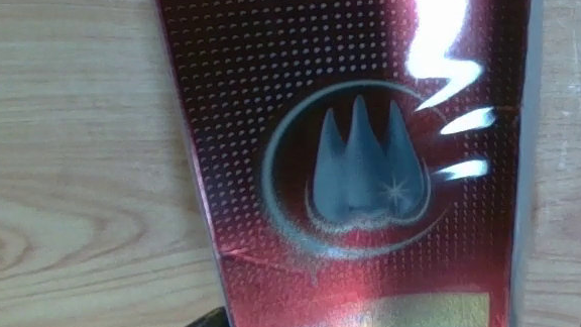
Pick the nearer of the glossy dark red box near (x=367, y=100) and the point at (x=563, y=22). Reply in plain English.
Answer: The glossy dark red box near (x=367, y=100) is nearer the lens.
Need to know if the point at (x=43, y=2) is further from the camera than the point at (x=73, y=224).
Answer: No
Which one is deeper in the image, the point at (x=36, y=83) or the point at (x=45, y=324)? Reply in plain English.
Answer: The point at (x=45, y=324) sits farther back.
What's the range from the camera to the point at (x=466, y=317)? No need to be exact. Reply in plain English.
Answer: That's 5 inches.
